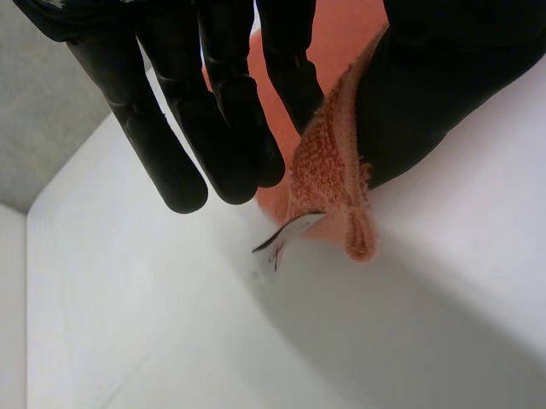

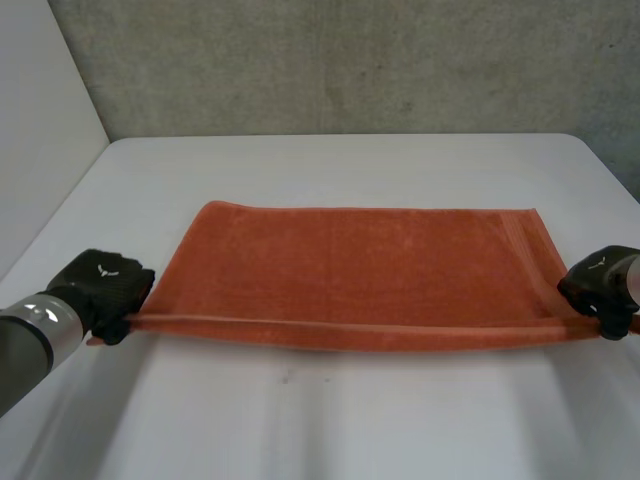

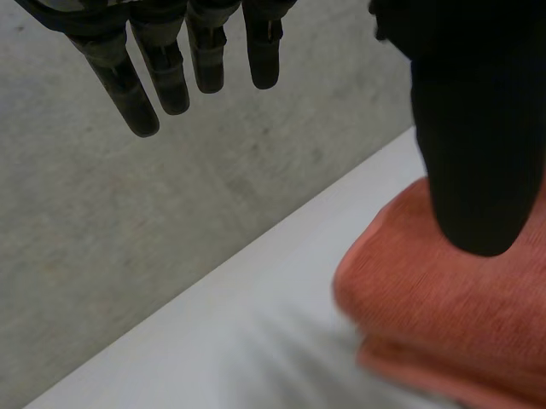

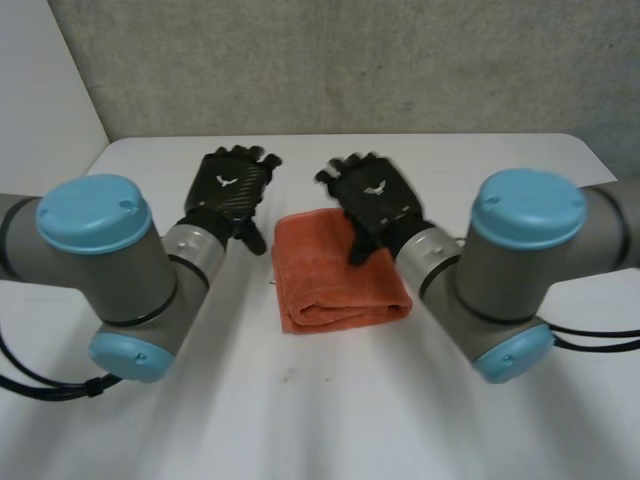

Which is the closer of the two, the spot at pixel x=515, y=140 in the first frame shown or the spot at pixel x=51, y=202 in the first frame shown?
the spot at pixel x=515, y=140 in the first frame shown
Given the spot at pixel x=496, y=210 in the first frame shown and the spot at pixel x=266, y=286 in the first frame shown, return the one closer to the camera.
the spot at pixel x=496, y=210 in the first frame shown
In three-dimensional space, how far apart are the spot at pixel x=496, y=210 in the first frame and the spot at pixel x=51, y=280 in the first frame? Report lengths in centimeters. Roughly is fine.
48 cm
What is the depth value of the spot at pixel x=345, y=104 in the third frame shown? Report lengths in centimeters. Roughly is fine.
74 cm
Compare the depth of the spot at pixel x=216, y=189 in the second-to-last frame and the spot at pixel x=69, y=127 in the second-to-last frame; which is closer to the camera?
the spot at pixel x=69, y=127 in the second-to-last frame
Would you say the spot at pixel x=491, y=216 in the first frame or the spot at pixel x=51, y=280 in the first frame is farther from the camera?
the spot at pixel x=51, y=280 in the first frame
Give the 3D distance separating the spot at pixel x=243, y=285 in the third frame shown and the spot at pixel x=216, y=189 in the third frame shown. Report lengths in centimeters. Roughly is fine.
20 cm
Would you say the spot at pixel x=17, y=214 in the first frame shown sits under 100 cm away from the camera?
yes
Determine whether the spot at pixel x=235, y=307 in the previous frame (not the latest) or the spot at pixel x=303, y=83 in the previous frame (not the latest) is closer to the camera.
the spot at pixel x=235, y=307 in the previous frame (not the latest)
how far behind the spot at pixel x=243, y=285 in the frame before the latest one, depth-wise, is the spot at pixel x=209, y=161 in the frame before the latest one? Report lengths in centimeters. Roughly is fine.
11 cm
